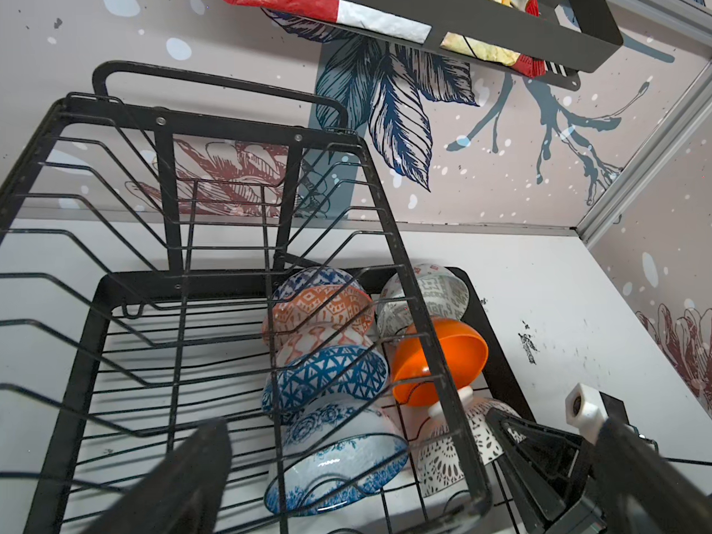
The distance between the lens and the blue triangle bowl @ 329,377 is 33.4 cm.
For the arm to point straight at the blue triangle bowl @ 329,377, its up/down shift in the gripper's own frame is 17.9 cm down.
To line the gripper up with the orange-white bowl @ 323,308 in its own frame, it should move 8.1 cm left and 14.9 cm down.
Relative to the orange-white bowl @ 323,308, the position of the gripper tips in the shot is lower.
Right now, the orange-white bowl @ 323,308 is 28.8 cm from the gripper tips.
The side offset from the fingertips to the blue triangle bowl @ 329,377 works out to 6.9 cm left.
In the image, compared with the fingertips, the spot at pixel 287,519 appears lower.
